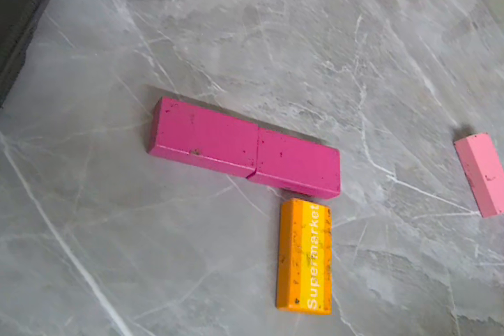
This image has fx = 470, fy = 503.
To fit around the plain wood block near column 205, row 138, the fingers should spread 0.030 m.
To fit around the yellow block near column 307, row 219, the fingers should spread 0.031 m.
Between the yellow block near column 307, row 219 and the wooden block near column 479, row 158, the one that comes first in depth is the yellow block.
